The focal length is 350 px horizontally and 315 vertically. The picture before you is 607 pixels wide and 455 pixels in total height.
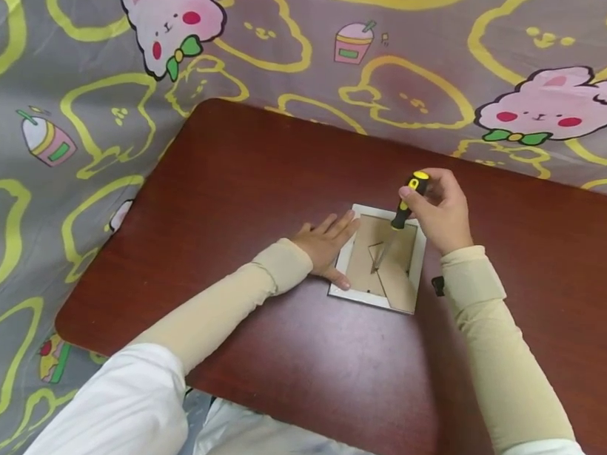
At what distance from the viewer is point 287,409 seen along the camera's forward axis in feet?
1.77

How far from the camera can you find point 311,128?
30.06 inches

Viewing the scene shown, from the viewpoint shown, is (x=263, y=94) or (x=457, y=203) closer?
(x=457, y=203)

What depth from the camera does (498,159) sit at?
26.11 inches

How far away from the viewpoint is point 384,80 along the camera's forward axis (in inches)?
22.56

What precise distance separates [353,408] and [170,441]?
29.5 cm

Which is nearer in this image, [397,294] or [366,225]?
[397,294]

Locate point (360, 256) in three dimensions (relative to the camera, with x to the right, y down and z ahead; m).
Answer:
(0.101, 0.056, 0.611)

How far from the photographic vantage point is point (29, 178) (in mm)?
440

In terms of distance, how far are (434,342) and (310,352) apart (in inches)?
8.11

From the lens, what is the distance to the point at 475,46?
0.43m

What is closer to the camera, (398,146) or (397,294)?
(397,294)

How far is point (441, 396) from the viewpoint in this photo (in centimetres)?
57.1

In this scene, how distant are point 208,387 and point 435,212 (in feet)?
1.50

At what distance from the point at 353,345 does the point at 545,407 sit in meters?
0.27

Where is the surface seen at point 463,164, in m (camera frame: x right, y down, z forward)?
(0.328, -0.142, 0.700)

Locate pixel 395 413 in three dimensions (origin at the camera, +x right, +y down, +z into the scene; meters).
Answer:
(0.141, 0.313, 0.533)

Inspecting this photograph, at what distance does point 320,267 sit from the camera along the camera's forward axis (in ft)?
1.79

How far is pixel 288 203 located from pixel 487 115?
382 mm

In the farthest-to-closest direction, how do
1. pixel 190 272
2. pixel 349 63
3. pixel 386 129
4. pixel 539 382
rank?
pixel 386 129
pixel 190 272
pixel 349 63
pixel 539 382

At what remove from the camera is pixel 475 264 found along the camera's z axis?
0.41 m

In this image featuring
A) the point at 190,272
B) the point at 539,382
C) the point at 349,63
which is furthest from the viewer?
the point at 190,272

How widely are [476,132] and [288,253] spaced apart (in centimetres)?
40.9
